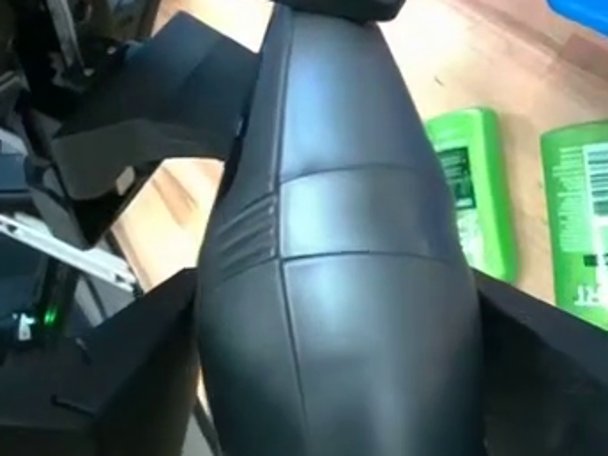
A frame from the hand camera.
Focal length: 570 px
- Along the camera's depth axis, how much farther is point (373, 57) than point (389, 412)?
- about 2.5 cm
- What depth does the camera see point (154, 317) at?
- about 8.2 cm
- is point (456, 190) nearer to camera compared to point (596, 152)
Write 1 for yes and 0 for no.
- 0
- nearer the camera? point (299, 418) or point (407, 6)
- point (299, 418)
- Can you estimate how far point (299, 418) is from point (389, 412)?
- about 1.1 cm
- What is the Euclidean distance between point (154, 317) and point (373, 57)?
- about 5.6 cm
